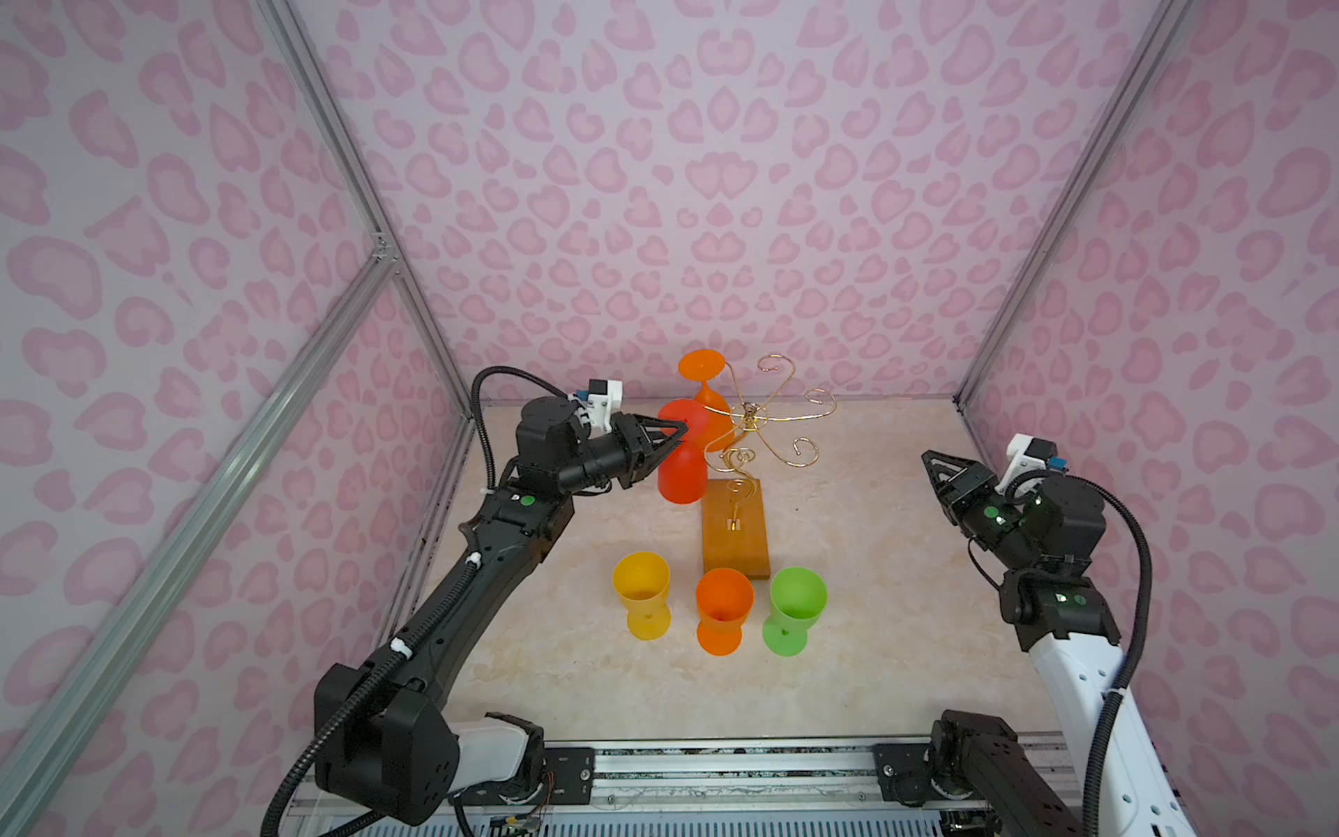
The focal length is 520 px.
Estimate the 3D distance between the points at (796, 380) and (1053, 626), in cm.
81.0
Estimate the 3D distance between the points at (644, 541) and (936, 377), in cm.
78.6
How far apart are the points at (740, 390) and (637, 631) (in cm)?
61.3
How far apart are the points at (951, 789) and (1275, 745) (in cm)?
36.8
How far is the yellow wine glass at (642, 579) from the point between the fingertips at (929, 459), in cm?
46.6
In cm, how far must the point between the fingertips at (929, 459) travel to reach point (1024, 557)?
18.9
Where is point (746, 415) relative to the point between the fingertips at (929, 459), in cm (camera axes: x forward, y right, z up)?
3.3, -25.4, 6.3
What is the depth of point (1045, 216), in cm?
93.2
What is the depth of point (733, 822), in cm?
71.4
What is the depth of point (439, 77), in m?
0.772
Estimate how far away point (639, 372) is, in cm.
119.9
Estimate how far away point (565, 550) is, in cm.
98.4
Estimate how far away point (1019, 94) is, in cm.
79.1
